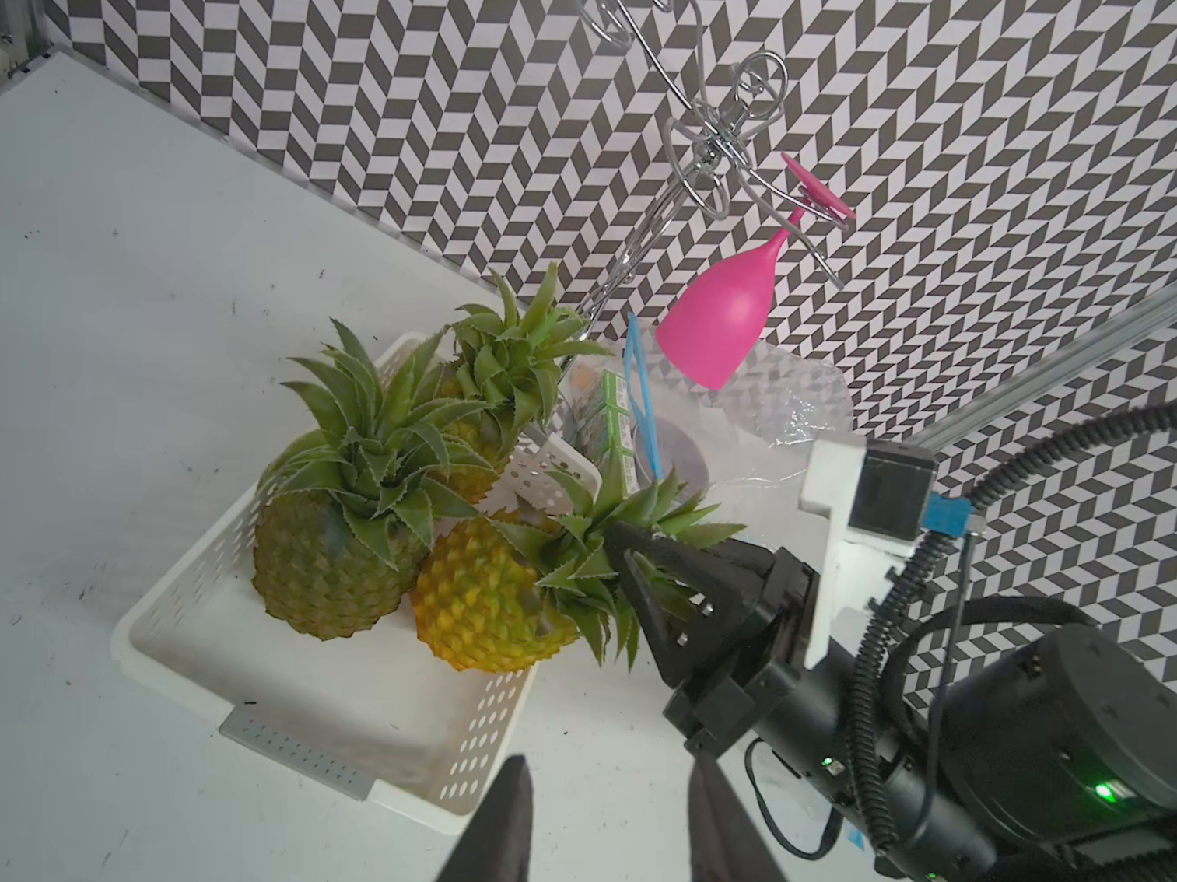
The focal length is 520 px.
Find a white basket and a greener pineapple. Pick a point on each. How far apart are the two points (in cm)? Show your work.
White basket: at (362, 712), depth: about 36.4 cm
Greener pineapple: at (512, 349), depth: about 36.9 cm
Gap in the image plane: about 26.1 cm
Depth gap = 36.9 - 36.4 = 0.5 cm
Total distance = sqrt(gap in the image plane^2 + depth gap^2) = sqrt(26.1^2 + 0.5^2) = 26.1 cm
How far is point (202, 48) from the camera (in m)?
0.50
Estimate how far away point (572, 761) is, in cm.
43.5
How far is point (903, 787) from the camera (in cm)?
21.1
